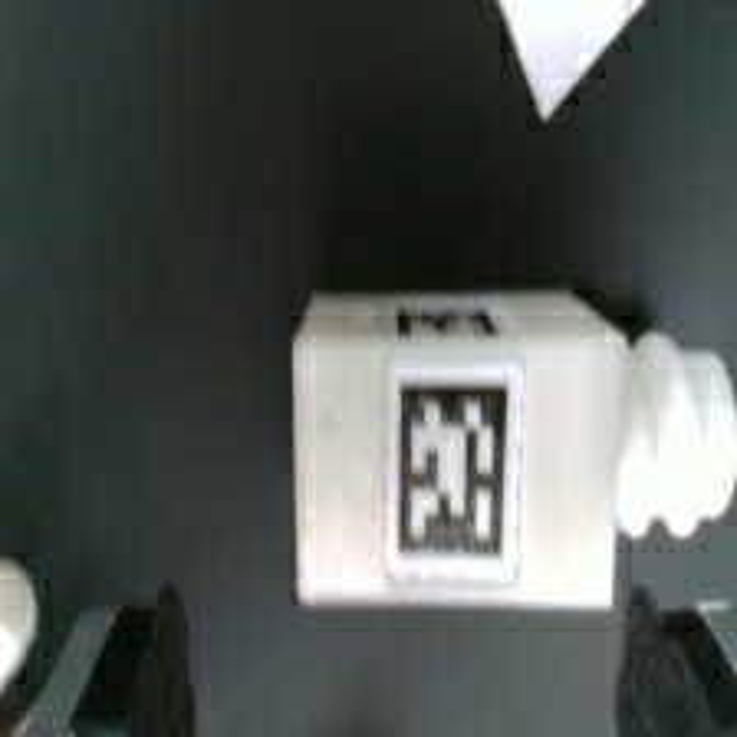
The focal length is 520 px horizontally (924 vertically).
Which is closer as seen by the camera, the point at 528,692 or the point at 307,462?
the point at 307,462

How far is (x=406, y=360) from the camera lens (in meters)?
0.095

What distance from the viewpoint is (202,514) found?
0.434 feet

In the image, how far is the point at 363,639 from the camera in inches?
5.32

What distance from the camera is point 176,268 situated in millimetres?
125

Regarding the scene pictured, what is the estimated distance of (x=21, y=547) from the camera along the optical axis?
0.442ft

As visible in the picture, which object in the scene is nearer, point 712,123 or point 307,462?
point 307,462

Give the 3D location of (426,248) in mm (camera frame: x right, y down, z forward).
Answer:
(12, -15, 122)

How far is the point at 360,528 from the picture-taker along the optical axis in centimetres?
9.9

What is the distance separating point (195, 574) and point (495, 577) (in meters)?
0.078

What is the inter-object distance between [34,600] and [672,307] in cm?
16.5

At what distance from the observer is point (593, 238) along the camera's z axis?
12.1 cm

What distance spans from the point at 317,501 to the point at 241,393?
0.038 m

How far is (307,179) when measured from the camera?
0.398 ft

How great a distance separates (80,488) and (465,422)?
0.099 meters

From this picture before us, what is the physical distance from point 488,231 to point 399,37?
3.2cm

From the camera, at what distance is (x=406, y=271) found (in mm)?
123

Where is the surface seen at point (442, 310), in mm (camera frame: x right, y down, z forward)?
(15, -6, 113)

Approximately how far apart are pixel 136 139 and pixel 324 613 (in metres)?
0.079

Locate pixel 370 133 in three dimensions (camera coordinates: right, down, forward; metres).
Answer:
(-0.001, -0.030, 0.120)
